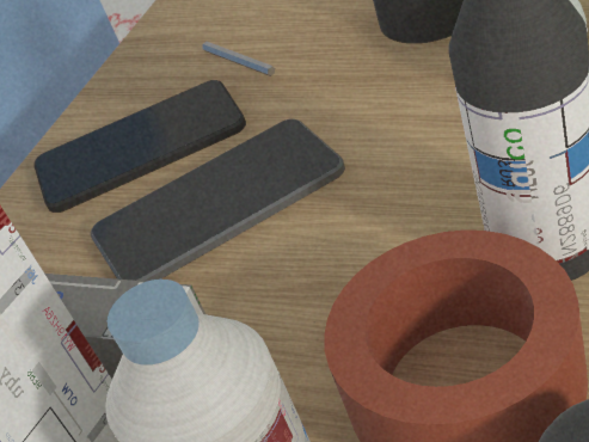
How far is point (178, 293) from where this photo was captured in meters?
0.361

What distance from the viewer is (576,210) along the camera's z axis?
46.7 centimetres

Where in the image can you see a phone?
(136, 145)

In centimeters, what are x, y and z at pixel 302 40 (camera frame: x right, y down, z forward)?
(0.7, -13.5, 74.6)

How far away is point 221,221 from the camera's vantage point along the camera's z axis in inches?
23.49

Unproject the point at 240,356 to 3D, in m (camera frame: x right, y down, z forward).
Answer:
(-0.020, 0.051, 0.372)

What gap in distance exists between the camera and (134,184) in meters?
0.666

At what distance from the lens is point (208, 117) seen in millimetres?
686

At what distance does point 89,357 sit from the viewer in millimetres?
447

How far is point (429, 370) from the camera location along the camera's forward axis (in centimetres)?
47.7

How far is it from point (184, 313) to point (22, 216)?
1.154 feet

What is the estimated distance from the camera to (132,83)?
76.7cm

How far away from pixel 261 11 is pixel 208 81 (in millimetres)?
107
